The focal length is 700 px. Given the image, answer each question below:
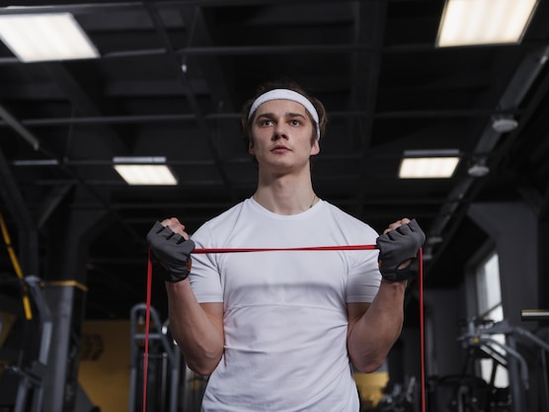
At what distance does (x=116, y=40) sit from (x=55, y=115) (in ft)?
4.63

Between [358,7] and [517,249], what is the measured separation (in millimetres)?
3962

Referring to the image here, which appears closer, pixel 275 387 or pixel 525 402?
pixel 275 387

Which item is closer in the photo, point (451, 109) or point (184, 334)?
point (184, 334)

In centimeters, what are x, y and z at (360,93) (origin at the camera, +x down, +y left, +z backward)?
(-85, -65, -524)

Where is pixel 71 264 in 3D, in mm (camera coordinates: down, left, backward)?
(614, 2138, -7390)

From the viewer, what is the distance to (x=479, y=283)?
10.2 meters

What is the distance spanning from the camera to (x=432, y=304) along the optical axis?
38.8 ft

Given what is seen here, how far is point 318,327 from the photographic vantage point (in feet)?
4.00

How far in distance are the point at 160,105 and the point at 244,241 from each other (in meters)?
4.90

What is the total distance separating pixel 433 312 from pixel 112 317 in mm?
7540

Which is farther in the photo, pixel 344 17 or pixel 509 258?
pixel 509 258

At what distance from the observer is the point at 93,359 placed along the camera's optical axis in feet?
44.8

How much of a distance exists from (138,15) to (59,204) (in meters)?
3.14

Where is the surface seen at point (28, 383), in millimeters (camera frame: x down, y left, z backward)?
(1363, 1888, -5382)

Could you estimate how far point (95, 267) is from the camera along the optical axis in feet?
36.1

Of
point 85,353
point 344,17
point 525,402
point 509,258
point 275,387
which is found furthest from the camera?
point 85,353

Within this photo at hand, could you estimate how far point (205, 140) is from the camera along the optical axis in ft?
20.2

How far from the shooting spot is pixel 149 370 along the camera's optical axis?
6260mm

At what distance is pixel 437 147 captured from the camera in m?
6.30

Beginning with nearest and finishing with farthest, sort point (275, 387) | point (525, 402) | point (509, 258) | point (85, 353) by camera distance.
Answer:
point (275, 387)
point (525, 402)
point (509, 258)
point (85, 353)

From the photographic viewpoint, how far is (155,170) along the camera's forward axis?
6628 mm

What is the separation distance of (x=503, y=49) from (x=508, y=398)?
10.8ft
